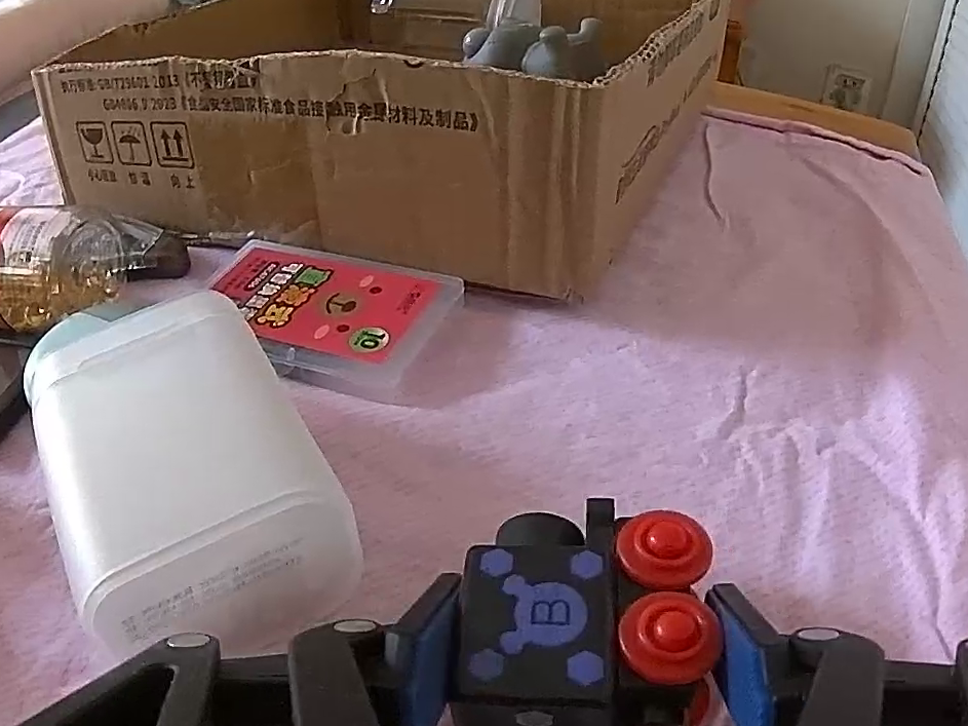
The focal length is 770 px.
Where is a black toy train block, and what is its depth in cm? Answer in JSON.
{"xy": [589, 644], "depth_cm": 11.8}
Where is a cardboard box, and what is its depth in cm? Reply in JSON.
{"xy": [258, 110], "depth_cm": 22.4}
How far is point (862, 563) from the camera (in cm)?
18.2
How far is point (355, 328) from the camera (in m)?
0.223
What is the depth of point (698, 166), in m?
0.352
